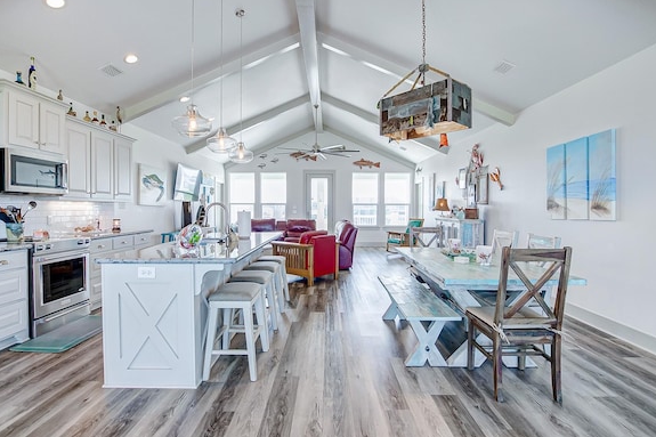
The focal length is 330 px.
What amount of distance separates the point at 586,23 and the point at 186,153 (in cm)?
697

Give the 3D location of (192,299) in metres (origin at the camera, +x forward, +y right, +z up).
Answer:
(2.27, -0.93, -0.55)

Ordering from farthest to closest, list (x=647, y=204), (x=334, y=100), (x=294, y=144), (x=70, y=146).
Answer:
(x=294, y=144), (x=334, y=100), (x=70, y=146), (x=647, y=204)

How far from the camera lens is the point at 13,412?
2.01m

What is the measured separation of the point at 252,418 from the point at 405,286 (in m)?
1.97

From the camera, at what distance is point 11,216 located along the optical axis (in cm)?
316

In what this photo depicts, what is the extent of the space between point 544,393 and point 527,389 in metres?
0.10

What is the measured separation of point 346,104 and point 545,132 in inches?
169

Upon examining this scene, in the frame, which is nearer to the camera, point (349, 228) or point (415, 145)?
point (349, 228)

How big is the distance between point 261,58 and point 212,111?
1757 mm

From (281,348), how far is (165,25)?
3.63 m

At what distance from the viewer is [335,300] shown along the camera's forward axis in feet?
14.5

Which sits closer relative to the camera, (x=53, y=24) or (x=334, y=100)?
(x=53, y=24)

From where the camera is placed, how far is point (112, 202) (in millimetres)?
4794

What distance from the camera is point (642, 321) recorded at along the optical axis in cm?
299

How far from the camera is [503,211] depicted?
17.3 feet

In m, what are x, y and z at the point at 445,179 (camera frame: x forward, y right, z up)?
(7.72, 2.72, 0.90)

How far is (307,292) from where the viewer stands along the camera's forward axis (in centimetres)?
485

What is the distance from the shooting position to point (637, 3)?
2607 mm

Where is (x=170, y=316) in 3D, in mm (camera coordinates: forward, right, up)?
(2282, -1082, -672)

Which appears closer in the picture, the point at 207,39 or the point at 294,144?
the point at 207,39

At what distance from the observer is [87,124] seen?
13.2 ft

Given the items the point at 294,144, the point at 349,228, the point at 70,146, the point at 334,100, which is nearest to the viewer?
the point at 70,146
